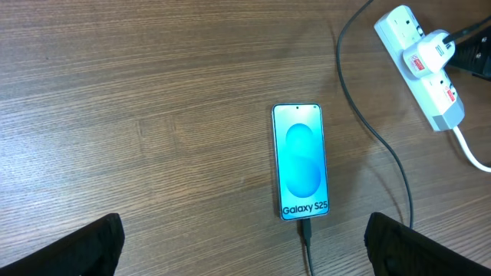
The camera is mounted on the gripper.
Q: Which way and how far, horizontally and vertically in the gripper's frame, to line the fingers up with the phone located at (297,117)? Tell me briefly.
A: Go 6.7 centimeters right and 4.6 centimeters down.
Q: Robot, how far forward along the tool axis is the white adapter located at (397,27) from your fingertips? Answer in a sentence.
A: Along the gripper's pointing direction, the white adapter located at (397,27) lies ahead of the fingertips by 33.0 centimeters.
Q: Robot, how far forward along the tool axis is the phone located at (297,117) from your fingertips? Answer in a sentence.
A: Along the gripper's pointing direction, the phone lies ahead of the fingertips by 23.3 centimeters.
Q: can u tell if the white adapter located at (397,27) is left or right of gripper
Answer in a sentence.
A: To center on the white adapter located at (397,27), the arm must translate right.
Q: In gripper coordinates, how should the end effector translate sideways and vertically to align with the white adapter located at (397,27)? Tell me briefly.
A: Shift 22.5 centimeters right and 5.9 centimeters up.
